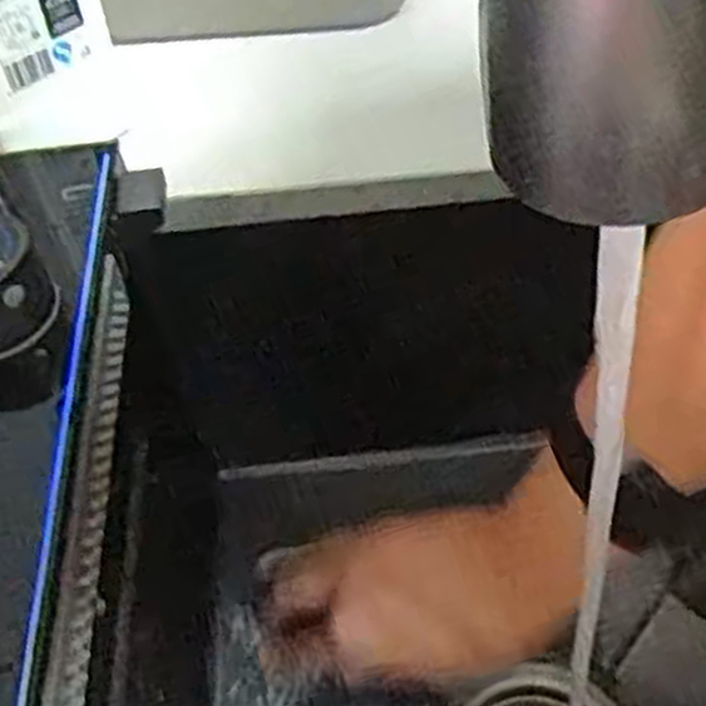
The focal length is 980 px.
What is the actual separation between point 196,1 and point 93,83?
0.316ft

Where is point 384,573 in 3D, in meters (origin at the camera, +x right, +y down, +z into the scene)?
(0.015, 0.102, 0.465)

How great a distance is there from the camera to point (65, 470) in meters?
0.362

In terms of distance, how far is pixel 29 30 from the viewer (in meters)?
0.465

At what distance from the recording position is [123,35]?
1.921 feet

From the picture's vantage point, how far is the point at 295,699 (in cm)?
53.4

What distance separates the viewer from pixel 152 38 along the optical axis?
0.593m

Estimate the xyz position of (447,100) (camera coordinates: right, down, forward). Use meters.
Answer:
(0.057, -0.152, 0.581)

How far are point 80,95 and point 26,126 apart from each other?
0.107ft

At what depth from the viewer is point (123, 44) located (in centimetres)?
59.9

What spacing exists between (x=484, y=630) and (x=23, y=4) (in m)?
0.358

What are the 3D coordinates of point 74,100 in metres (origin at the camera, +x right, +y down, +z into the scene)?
(-0.143, -0.130, 0.504)

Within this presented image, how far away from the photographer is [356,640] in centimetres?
45.6

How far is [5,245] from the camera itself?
38.6 cm

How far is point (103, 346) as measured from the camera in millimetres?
414
